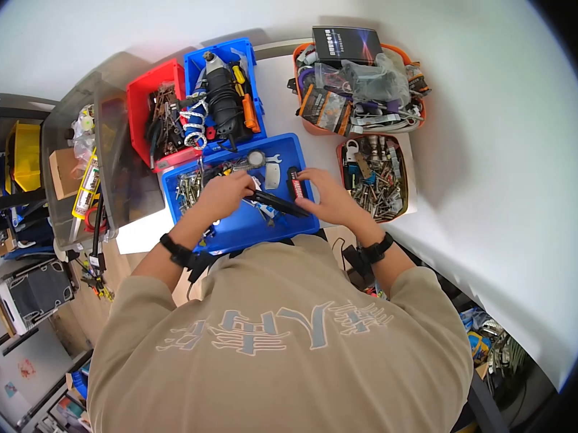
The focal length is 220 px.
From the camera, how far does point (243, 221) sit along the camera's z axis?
0.71m

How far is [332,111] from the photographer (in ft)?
1.57

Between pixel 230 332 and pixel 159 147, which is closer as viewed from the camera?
pixel 230 332

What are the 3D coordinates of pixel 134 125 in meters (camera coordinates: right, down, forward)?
(-0.481, -0.295, 0.536)

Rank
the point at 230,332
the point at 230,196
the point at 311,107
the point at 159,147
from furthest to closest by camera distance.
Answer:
the point at 159,147 > the point at 311,107 > the point at 230,196 > the point at 230,332

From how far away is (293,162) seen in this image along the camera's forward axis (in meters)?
0.64

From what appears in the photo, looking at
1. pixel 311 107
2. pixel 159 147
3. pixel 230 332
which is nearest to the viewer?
pixel 230 332

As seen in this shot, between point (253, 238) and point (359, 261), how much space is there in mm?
364

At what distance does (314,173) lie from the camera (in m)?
0.47

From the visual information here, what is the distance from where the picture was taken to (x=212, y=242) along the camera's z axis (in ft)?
2.28

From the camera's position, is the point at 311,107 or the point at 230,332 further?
the point at 311,107

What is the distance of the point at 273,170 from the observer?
68.0cm

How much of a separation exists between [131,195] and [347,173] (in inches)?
25.17

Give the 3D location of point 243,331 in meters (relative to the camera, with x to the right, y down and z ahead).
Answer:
(-0.049, 0.129, 0.223)

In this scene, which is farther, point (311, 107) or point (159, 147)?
point (159, 147)

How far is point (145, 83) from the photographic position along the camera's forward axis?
505mm

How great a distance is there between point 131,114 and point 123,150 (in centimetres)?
13.3

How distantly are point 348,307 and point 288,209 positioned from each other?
334mm

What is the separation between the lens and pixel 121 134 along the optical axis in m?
0.50

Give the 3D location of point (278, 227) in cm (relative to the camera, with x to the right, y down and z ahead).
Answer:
(-3.1, 3.3, 69.7)

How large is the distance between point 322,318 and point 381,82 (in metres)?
0.49

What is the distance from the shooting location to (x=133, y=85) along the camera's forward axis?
492mm

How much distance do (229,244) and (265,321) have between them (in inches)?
18.87
